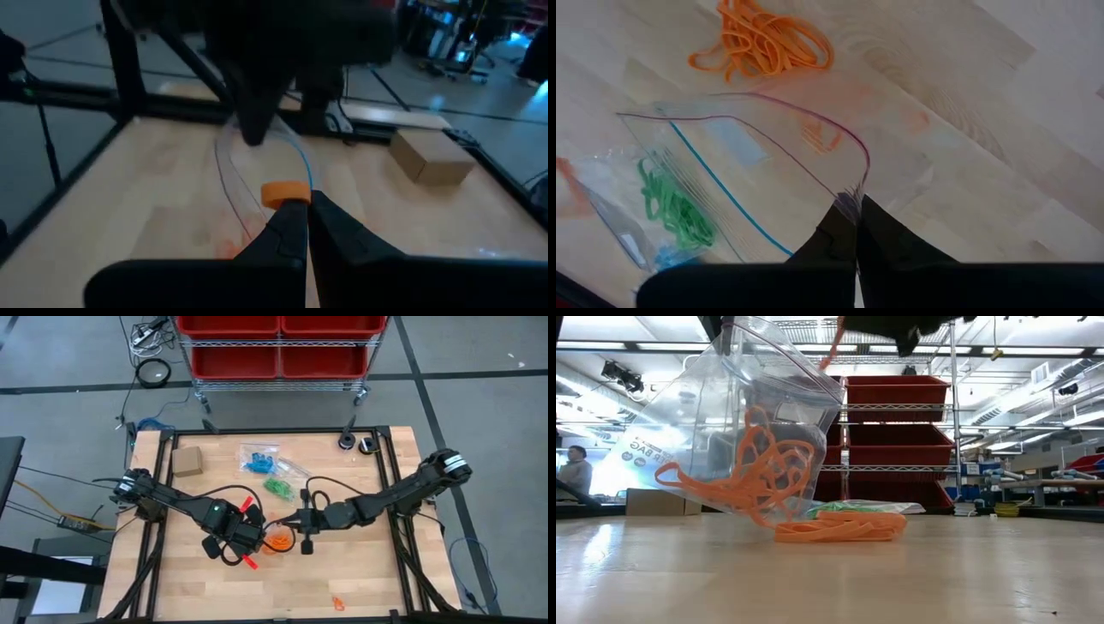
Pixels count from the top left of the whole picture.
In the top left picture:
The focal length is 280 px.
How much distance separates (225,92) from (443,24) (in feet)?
15.085

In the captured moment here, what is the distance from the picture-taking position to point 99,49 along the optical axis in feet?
9.169

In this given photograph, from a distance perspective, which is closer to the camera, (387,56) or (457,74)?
(387,56)

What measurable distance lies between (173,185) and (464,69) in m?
4.798

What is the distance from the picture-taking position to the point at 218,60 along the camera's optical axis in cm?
18.0

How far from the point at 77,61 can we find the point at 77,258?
2.879 metres

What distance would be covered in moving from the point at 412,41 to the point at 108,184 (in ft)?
15.945

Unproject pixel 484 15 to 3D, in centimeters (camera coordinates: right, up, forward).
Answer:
(282.9, 189.7, 372.7)

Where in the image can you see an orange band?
(284, 195)

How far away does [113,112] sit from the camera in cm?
54.4

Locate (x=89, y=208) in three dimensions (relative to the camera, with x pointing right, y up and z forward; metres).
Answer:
(-0.243, -0.069, 0.355)

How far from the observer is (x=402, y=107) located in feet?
9.450

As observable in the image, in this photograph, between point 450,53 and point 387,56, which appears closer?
point 387,56

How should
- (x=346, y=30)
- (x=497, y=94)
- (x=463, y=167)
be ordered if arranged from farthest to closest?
1. (x=497, y=94)
2. (x=463, y=167)
3. (x=346, y=30)

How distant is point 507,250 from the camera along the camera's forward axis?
0.397 m

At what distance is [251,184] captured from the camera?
43.6 centimetres

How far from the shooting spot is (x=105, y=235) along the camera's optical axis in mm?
326

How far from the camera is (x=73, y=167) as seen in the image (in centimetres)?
41.0
